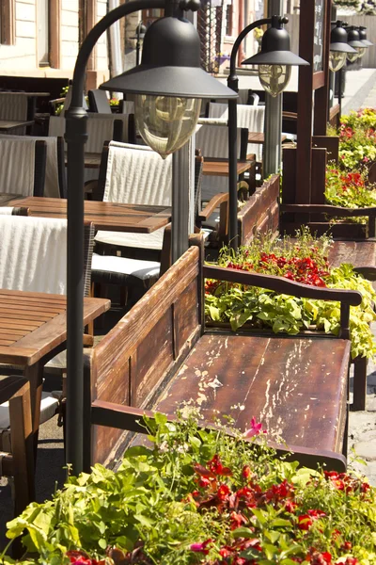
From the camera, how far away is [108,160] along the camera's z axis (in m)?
9.60

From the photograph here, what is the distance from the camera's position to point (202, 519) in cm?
314

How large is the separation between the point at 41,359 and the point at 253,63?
313 centimetres

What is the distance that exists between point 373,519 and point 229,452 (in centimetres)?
45

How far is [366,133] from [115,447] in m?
11.0

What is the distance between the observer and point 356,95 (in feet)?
142

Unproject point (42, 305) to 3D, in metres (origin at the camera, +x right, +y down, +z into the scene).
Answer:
(-0.57, 0.09, 5.34)

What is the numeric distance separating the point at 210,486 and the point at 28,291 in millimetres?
2902

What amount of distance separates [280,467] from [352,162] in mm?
9486

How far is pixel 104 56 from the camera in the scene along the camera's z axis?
33639mm

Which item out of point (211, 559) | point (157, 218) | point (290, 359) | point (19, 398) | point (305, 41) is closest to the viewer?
point (211, 559)

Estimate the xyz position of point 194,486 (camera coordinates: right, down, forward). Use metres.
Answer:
(0.02, 0.52, 3.47)

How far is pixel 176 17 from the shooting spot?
11.3 ft

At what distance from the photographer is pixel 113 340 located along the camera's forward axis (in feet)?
13.7

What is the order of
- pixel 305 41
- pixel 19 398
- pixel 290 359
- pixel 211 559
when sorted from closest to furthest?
pixel 211 559, pixel 19 398, pixel 290 359, pixel 305 41

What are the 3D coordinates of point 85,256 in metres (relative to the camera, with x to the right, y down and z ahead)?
(-0.46, -0.11, 6.04)

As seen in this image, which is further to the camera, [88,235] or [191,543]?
[88,235]

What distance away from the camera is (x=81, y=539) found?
3.20 metres

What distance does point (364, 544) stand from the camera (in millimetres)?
3235

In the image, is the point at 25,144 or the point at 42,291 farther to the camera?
the point at 25,144

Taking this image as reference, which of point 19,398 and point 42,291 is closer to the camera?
point 19,398

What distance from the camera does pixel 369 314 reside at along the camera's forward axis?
22.8 feet

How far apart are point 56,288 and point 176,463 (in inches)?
111
